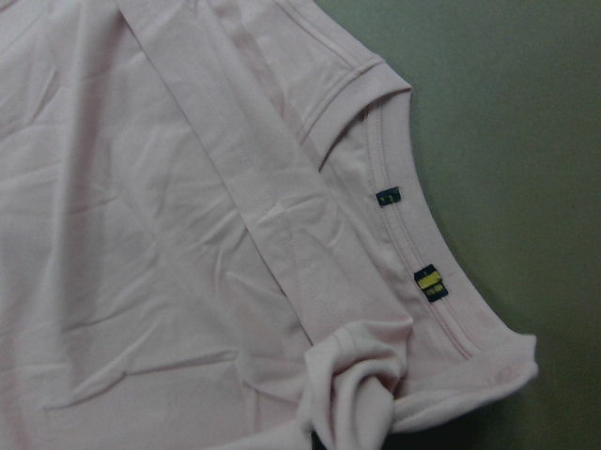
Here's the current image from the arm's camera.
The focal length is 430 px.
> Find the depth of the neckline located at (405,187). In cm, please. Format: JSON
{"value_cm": 23.3}
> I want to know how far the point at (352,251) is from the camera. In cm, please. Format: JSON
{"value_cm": 23.3}
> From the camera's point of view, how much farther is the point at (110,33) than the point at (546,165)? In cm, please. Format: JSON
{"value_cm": 4.1}
